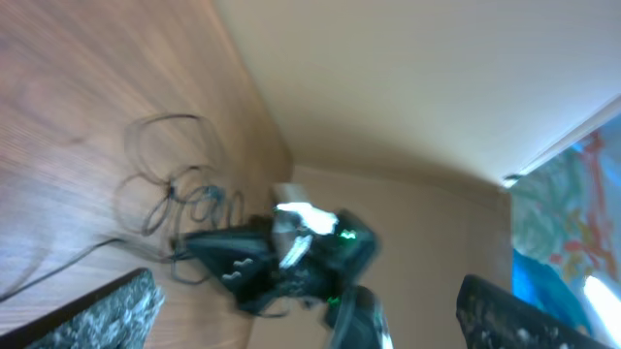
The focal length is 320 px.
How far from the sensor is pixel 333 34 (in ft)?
1.862

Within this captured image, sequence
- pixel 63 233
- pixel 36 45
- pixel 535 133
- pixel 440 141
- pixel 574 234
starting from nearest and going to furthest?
pixel 36 45 → pixel 63 233 → pixel 535 133 → pixel 440 141 → pixel 574 234

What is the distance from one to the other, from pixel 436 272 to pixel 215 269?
2.882 feet

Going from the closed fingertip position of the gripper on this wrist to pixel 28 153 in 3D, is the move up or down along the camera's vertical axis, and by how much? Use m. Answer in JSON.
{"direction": "up", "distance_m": 0.055}

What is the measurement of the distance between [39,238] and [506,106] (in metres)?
0.788

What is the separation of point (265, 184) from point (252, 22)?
47.8 cm

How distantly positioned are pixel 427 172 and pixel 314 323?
0.613 meters

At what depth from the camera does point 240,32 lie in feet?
2.014

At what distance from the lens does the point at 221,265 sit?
0.310 meters

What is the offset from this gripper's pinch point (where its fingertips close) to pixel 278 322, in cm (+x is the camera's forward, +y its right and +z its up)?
(94.3, -10.6, -45.4)

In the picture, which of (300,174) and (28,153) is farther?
(300,174)

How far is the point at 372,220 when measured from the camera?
43.15 inches

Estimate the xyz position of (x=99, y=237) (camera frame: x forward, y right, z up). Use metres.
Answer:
(0.401, -0.273, -0.079)

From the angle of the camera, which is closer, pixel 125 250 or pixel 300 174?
pixel 125 250

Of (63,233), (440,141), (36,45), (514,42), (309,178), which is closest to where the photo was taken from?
(36,45)

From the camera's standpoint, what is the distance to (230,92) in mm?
665

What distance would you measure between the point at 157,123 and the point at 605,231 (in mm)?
3303

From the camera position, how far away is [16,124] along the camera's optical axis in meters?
0.293

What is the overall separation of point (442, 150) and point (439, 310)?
0.497 meters

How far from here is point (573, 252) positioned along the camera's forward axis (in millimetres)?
2467

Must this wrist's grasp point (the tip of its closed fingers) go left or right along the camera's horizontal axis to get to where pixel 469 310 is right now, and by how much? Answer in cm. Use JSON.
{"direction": "right", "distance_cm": 4.6}

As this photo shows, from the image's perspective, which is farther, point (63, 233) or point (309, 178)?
point (309, 178)

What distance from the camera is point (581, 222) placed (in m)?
2.528

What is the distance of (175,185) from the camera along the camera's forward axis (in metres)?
0.535

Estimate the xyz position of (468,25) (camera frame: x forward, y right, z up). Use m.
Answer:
(0.490, 0.247, 0.236)

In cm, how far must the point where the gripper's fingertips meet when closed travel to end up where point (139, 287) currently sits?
4.7

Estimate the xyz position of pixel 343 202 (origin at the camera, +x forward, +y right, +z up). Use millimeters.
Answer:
(1138, 115, -96)
